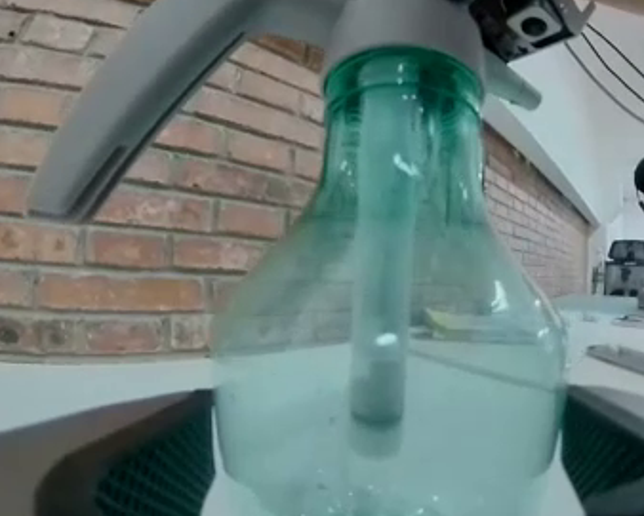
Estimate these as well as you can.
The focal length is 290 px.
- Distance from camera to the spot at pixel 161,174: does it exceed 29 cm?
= yes
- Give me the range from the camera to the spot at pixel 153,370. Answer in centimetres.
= 36.6
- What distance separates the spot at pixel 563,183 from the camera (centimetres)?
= 117.2
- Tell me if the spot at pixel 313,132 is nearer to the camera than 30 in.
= yes
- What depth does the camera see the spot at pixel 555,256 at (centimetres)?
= 134.8
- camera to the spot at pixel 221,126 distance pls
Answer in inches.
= 17.4
